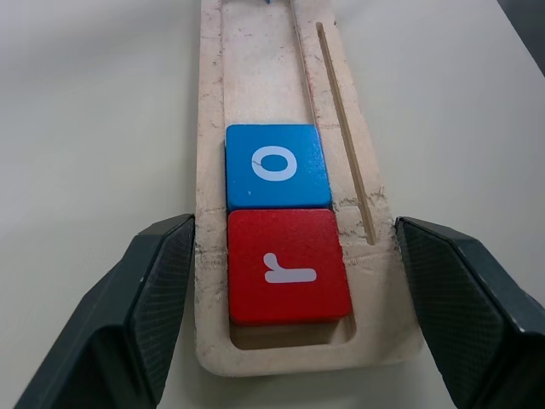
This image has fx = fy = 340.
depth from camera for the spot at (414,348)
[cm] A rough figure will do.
8 cm.

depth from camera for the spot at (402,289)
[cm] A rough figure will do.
9 cm.

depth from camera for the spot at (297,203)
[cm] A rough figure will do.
9 cm.

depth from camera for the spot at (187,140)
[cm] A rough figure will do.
13 cm.

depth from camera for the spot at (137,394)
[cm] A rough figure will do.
7 cm.

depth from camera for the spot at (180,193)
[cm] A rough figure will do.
12 cm.

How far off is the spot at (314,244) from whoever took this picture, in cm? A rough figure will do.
9 cm.

